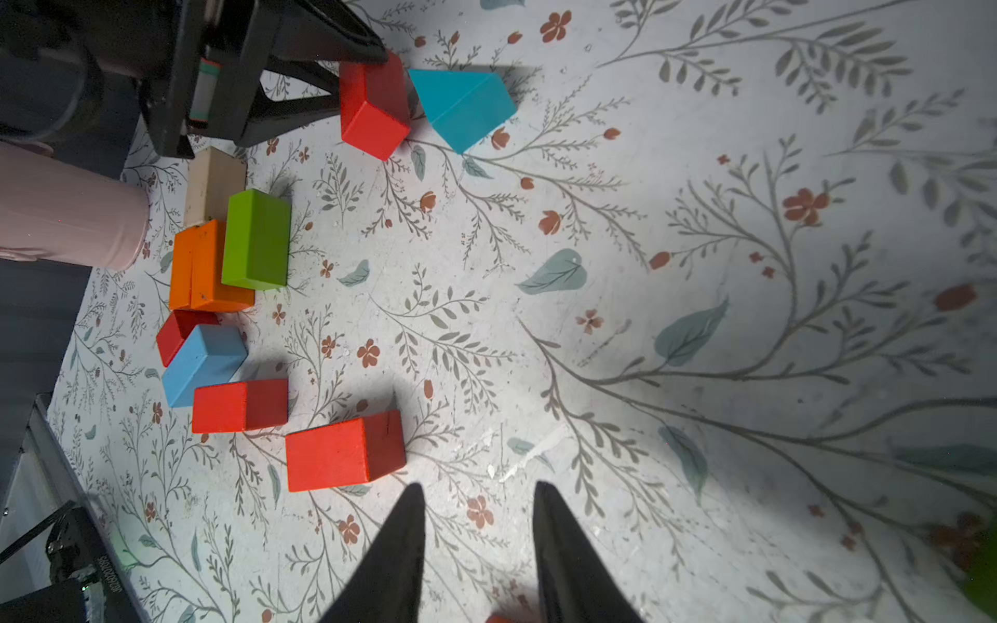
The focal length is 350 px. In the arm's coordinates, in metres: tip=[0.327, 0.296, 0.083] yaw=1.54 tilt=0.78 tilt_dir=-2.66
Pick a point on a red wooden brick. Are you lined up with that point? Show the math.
Red wooden brick: pixel (348, 452)
Spot straight below the gripper: (554, 455)
Gap right in the picture ≈ -0.097 m
Gap up in the picture ≈ -0.003 m
Picture right, in the arm's axes = (cos(yaw), sin(yaw)) = (cos(1.54), sin(1.54)) = (0.031, 1.000)
Picture up, in the arm's axes = (-sin(yaw), cos(yaw)) = (-1.000, 0.031)
Move = gap right · picture right + gap up · picture up = -0.097 · (0.031, 1.000) + (-0.003) · (-1.000, 0.031) = (0.000, -0.097) m
Target = tip + move = (0.327, 0.296) + (0.000, -0.097) = (0.327, 0.199) m
Distance to move = √(0.000² + (-0.097)²) = 0.097 m
Lined up (within 0.02 m)? 0.097 ≥ 0.02, so no
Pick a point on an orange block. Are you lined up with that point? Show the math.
Orange block: pixel (185, 239)
Spot straight below the gripper: (554, 455)
Gap right in the picture ≈ -0.280 m
Gap up in the picture ≈ 0.130 m
Picture right, in the arm's axes = (cos(yaw), sin(yaw)) = (cos(1.54), sin(1.54)) = (0.031, 1.000)
Picture up, in the arm's axes = (-sin(yaw), cos(yaw)) = (-1.000, 0.031)
Move = gap right · picture right + gap up · picture up = -0.280 · (0.031, 1.000) + 0.130 · (-1.000, 0.031) = (-0.139, -0.276) m
Target = tip + move = (0.327, 0.296) + (-0.139, -0.276) = (0.188, 0.020) m
Distance to move = √((-0.139)² + (-0.276)²) = 0.309 m
Lined up (within 0.02 m)? 0.309 ≥ 0.02, so no
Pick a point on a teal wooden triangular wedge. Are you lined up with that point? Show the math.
Teal wooden triangular wedge: pixel (465, 100)
Spot straight below the gripper: (554, 455)
Gap right in the picture ≈ -0.030 m
Gap up in the picture ≈ 0.157 m
Picture right, in the arm's axes = (cos(yaw), sin(yaw)) = (cos(1.54), sin(1.54)) = (0.031, 1.000)
Picture up, in the arm's axes = (-sin(yaw), cos(yaw)) = (-1.000, 0.031)
Move = gap right · picture right + gap up · picture up = -0.030 · (0.031, 1.000) + 0.157 · (-1.000, 0.031) = (-0.158, -0.025) m
Target = tip + move = (0.327, 0.296) + (-0.158, -0.025) = (0.169, 0.271) m
Distance to move = √((-0.158)² + (-0.025)²) = 0.160 m
Lined up (within 0.02 m)? 0.160 ≥ 0.02, so no
